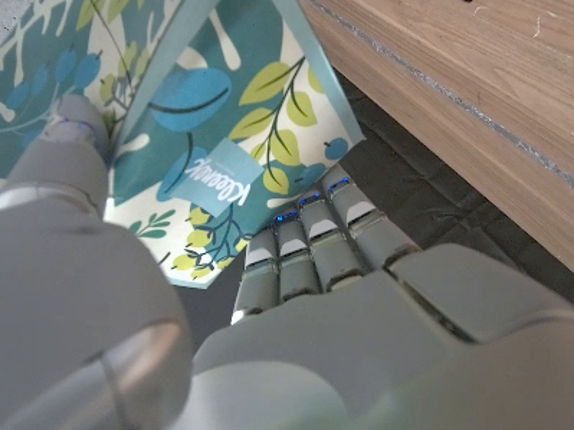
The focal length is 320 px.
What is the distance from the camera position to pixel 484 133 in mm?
447

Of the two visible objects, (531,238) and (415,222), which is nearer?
(531,238)

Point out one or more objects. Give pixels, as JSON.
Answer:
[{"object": "patterned cardboard", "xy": [186, 115]}]

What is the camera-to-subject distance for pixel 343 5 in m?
0.540

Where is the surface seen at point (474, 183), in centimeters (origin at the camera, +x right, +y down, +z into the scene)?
(36.3, -5.6, 62.6)

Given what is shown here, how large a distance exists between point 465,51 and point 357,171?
0.433 meters

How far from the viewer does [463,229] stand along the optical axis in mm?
631

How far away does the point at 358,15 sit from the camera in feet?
1.704

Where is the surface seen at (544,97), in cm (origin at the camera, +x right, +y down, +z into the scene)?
(23.8, -10.0, 30.1)

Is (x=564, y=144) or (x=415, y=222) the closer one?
(x=564, y=144)

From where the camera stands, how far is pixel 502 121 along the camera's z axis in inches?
15.30

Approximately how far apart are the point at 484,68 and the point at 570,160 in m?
0.124

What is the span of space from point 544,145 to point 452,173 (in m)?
0.321

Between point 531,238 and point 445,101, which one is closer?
point 445,101

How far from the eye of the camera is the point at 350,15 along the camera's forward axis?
0.547 m

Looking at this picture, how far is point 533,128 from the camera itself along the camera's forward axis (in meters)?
0.350

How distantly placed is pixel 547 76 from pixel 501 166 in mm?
221

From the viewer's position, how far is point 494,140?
43.9 centimetres
